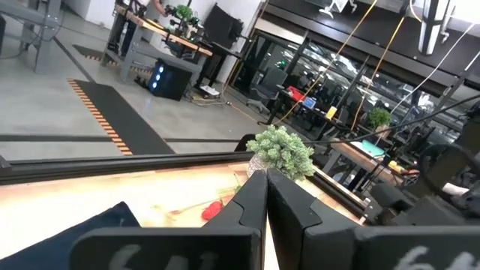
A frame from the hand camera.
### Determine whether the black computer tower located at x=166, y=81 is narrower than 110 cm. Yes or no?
Yes

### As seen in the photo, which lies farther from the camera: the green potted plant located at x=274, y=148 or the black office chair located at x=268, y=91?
The black office chair

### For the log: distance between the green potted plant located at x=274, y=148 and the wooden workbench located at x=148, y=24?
Approx. 286.6 cm

